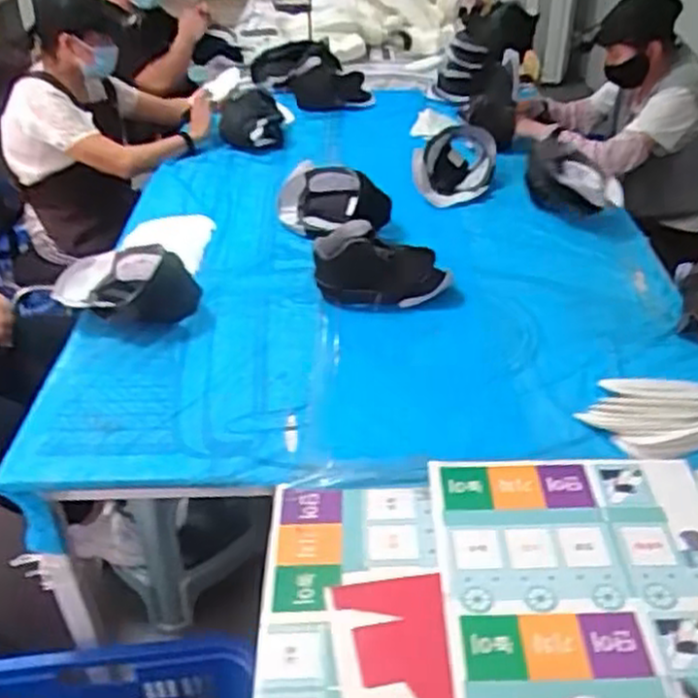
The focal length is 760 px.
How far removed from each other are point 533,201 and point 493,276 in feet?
1.050

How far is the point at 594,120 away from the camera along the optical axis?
7.917ft

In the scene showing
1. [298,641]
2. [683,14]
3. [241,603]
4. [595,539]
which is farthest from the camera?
[683,14]

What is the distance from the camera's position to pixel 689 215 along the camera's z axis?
227.4cm

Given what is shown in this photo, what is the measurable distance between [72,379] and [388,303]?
23.70 inches

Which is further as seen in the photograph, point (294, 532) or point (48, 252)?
point (48, 252)

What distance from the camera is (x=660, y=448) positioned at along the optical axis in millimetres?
1156

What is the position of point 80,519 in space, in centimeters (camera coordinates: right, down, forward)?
(-60.6, 38.6, 174.5)

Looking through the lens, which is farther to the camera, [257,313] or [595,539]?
[257,313]

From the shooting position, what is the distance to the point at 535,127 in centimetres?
237.9

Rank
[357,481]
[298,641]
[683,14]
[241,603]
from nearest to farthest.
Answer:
[298,641], [357,481], [241,603], [683,14]

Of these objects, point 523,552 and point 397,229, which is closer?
point 523,552

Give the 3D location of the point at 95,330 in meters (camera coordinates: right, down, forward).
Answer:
(-0.479, -0.034, 1.473)

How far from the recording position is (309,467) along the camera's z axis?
1140 millimetres

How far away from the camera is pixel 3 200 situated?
8.840ft

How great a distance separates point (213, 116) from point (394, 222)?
31.42 inches

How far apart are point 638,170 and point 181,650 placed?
5.759ft

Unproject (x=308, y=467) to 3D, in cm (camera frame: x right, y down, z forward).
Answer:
(-6.0, 17.7, 114.0)

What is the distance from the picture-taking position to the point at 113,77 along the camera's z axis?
93.14 inches

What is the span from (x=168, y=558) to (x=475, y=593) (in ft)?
3.476

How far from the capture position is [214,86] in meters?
2.319

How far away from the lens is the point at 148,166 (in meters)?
2.140

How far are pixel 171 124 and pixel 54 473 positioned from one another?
4.727 feet
